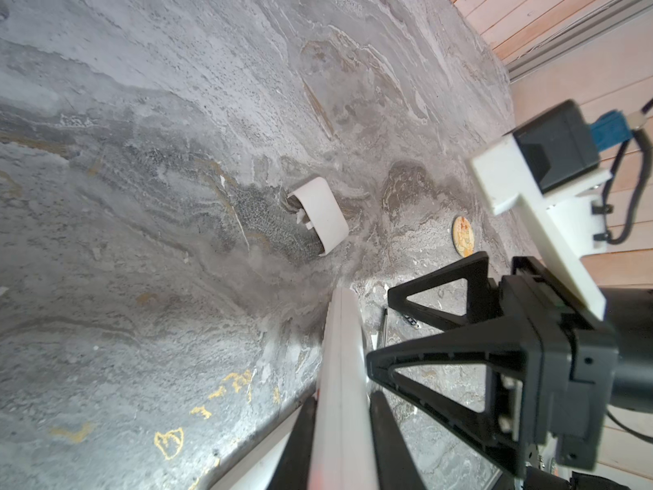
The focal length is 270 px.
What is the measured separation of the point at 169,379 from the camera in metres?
0.16

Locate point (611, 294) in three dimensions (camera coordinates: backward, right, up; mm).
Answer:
(-137, 152, -25)

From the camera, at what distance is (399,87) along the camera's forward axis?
335mm

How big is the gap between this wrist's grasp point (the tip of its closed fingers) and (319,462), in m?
0.03

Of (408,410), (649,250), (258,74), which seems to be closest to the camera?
(258,74)

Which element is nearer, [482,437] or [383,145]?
[482,437]

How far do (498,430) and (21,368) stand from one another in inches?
8.40

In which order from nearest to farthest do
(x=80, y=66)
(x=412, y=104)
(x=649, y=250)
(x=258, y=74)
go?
1. (x=80, y=66)
2. (x=258, y=74)
3. (x=412, y=104)
4. (x=649, y=250)

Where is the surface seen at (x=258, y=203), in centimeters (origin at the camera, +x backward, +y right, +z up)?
(-20.3, -4.8, 2.8)

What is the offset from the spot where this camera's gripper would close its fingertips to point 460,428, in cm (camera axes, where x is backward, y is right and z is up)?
(-3.7, 6.2, -3.1)

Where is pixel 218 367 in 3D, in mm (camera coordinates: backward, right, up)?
(-172, -66, -71)

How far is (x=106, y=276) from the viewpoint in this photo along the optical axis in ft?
0.48

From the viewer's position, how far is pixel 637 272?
0.52 m

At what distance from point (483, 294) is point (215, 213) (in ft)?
0.65

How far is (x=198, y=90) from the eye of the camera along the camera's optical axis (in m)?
0.19

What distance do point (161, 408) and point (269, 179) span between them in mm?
149

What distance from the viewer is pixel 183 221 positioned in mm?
172

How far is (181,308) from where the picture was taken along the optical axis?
16.5 centimetres

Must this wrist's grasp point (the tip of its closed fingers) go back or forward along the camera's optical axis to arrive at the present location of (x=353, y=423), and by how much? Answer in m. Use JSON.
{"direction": "back", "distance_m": 0.020}

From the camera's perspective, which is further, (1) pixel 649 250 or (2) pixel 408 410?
(1) pixel 649 250

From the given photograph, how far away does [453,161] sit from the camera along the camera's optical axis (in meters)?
0.41

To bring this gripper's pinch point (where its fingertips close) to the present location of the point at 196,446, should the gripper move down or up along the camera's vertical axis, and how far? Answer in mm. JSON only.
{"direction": "down", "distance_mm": 54}

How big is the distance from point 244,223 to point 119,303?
0.264 ft

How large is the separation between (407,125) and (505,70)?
0.50m

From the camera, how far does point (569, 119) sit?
0.371 ft

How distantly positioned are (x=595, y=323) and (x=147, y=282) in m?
0.22

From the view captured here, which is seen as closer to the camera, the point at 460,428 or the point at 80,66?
the point at 460,428
